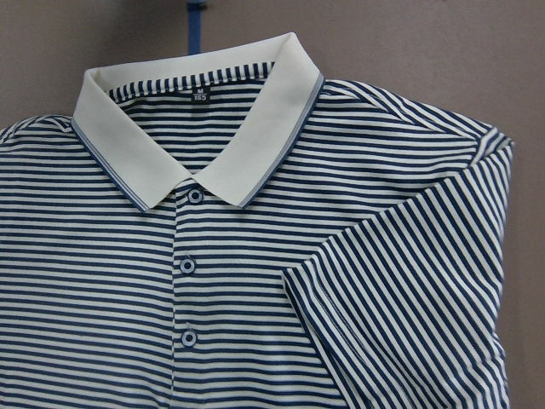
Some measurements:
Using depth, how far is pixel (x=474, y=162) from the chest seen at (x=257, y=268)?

Around 15.8 centimeters.

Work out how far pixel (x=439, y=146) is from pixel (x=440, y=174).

About 2.0 centimeters, straight-line.

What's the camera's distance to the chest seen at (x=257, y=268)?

Approximately 27.0 centimeters.

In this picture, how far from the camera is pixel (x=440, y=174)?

25.5 centimeters from the camera.

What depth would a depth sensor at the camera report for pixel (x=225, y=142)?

It's about 29.0 centimeters away.

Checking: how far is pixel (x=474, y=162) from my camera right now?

25.3 centimeters from the camera.

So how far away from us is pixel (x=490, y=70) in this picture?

Pixel (x=490, y=70) sits about 27.3 centimeters away.

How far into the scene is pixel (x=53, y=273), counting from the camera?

It's roughly 28.8 centimeters from the lens.

